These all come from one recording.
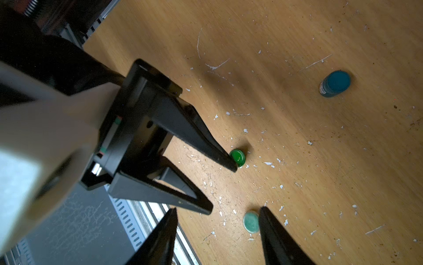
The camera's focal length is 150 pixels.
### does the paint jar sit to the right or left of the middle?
Right.

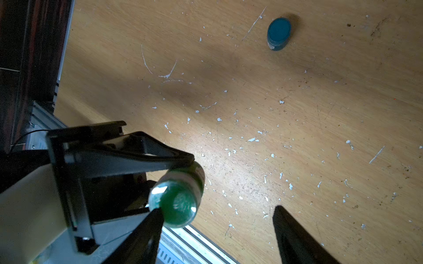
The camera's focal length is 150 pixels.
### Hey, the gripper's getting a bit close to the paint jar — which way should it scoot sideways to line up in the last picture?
Right.

